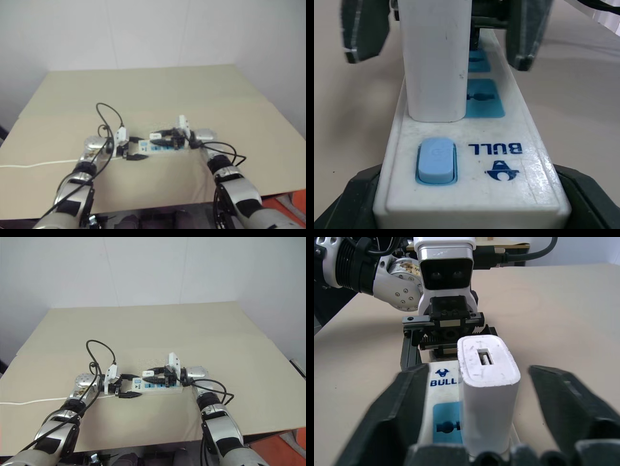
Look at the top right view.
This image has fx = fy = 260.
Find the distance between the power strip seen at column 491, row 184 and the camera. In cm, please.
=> approximately 7.6 centimetres
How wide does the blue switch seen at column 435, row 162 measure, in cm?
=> approximately 1.2 centimetres
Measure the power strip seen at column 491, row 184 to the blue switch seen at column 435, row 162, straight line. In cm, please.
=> approximately 1.8 centimetres
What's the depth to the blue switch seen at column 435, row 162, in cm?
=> approximately 7.9 centimetres
